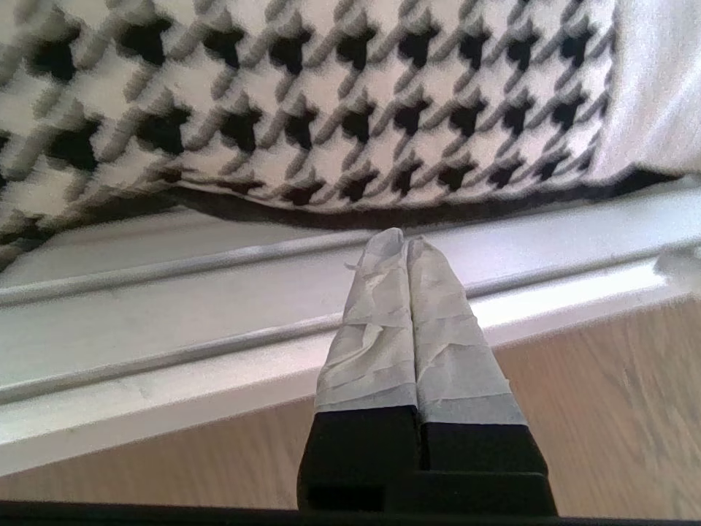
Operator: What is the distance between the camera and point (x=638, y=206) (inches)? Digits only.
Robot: 12.5
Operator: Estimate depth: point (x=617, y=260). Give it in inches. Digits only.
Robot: 12.0
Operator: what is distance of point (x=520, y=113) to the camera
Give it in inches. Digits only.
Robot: 6.9
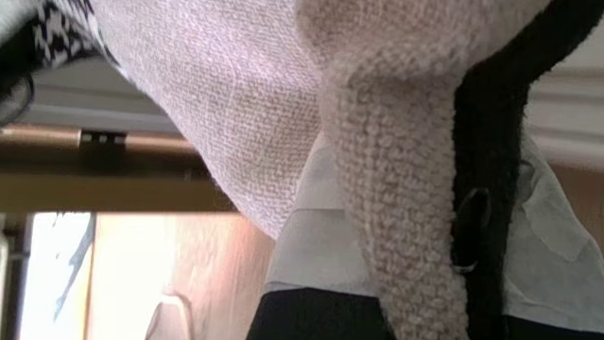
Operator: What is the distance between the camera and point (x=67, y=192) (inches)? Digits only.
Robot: 28.3
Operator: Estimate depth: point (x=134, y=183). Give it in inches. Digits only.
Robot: 30.3
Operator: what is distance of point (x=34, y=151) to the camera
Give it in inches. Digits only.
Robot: 29.4
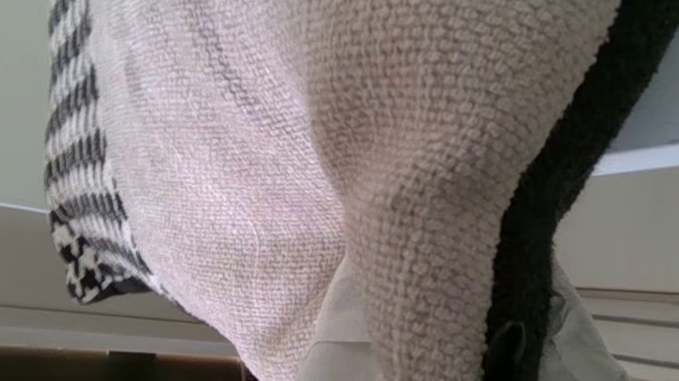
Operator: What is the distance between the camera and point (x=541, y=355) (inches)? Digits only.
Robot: 3.2
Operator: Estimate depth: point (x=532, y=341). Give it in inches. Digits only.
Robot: 3.1
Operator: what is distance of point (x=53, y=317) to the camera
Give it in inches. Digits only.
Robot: 22.1
